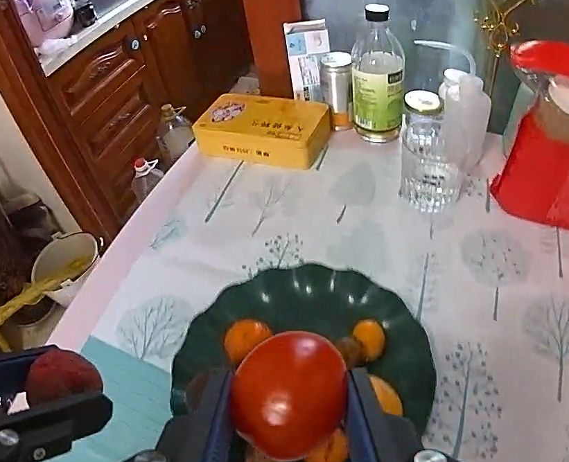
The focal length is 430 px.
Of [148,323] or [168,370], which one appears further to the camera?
[148,323]

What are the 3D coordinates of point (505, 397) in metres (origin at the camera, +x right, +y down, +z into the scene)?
(0.210, 0.154, 0.339)

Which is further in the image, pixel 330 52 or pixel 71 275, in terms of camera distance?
pixel 71 275

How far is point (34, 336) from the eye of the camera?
1.281 metres

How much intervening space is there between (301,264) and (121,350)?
0.222 metres

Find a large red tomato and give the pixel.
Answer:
(290, 393)

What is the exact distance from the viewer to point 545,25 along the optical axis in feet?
1.534

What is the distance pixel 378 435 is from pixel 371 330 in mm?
299

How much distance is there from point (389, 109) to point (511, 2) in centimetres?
24.8

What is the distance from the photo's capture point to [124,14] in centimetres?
129.6

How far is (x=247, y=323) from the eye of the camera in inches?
15.22

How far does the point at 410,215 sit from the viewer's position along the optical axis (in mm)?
503

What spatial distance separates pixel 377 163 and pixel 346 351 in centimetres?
31.3

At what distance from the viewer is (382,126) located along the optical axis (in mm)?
580

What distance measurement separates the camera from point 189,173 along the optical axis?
0.609 m

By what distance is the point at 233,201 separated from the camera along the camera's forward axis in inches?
21.85

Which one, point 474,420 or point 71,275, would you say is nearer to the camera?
point 474,420

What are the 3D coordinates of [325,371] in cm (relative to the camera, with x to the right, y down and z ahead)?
(1.1, 3.7, 10.8)
